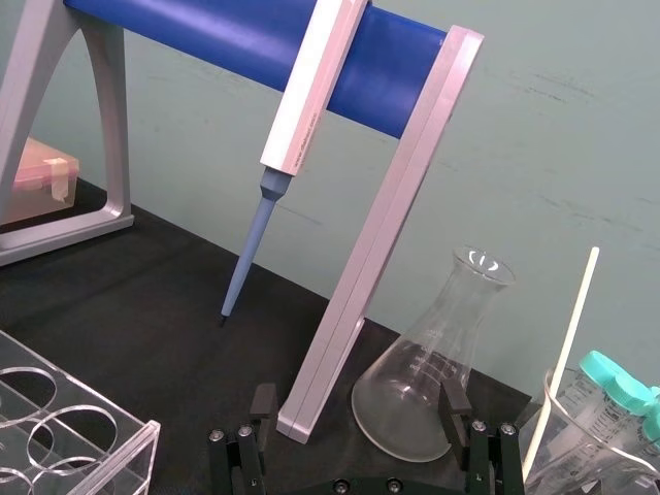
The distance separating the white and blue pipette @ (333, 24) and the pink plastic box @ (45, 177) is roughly 33.3 cm.
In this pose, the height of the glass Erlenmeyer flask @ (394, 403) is 14.7 cm.
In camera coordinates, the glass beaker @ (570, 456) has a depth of 24.5 cm.
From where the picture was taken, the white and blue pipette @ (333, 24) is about 21.6 cm away.
